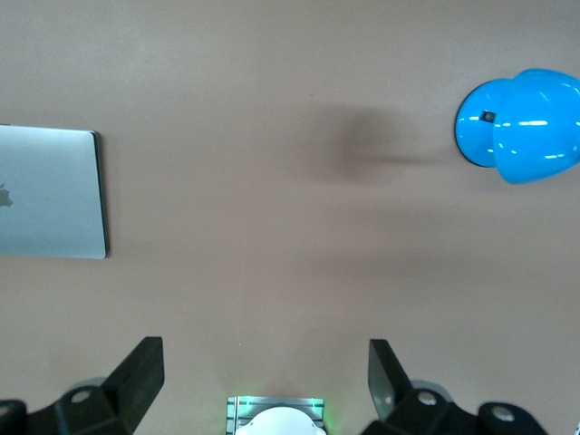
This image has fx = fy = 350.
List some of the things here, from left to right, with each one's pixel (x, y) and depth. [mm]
1. silver laptop: [52, 199]; 557 mm
2. blue desk lamp: [526, 126]; 336 mm

